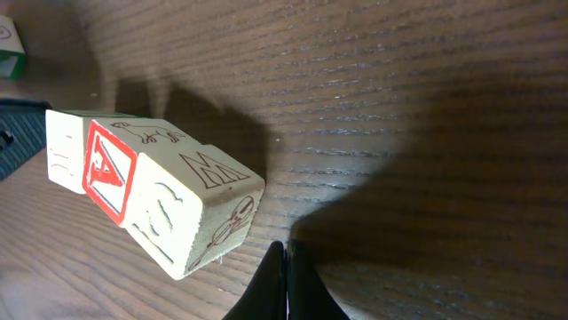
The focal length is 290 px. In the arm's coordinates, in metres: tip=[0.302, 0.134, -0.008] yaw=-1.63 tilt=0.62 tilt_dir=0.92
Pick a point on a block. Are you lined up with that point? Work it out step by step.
Block: at (170, 187)
Spot straight below the gripper: (289, 258)
Offset right in the image ≈ -0.023 m
Offset up in the image ≈ 0.028 m
Image right, in the arm's axes = (cos(yaw), sin(yaw)) = (cos(-1.63), sin(-1.63)) = (-0.059, -0.998)
Image up, in the arm's axes = (-sin(yaw), cos(yaw)) = (0.998, -0.059)
Move = offset right × image right + offset up × image up = -0.023 × (-0.059, -0.998) + 0.028 × (0.998, -0.059) = (0.029, 0.021) m
Goal = tip + move = (0.302, 0.134) + (0.029, 0.021) = (0.331, 0.155) m
Distance to move = √(0.029² + 0.021²) = 0.036 m
Lined up (within 0.02 m)? 0.036 ≥ 0.02, so no
